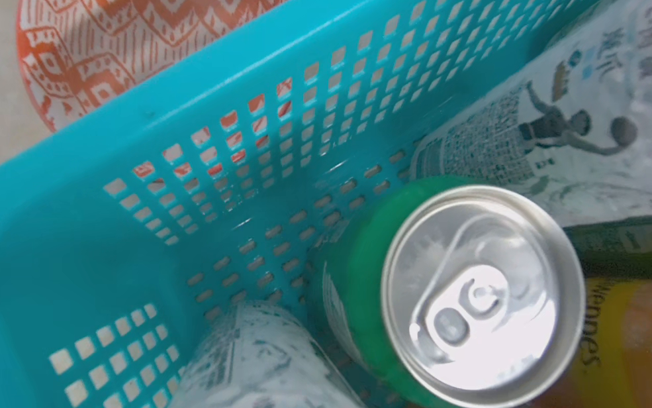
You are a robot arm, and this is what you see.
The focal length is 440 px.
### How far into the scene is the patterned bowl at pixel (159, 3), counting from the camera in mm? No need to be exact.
199 millimetres

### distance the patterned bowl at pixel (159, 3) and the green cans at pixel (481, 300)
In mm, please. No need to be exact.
178 millimetres

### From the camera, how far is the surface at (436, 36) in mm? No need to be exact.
180 millimetres

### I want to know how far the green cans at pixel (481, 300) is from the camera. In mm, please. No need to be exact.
118 millimetres

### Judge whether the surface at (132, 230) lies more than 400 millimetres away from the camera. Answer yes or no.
No

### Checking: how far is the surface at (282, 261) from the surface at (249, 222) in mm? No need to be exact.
25 millimetres

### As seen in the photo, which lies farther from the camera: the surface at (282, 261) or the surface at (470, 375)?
The surface at (282, 261)

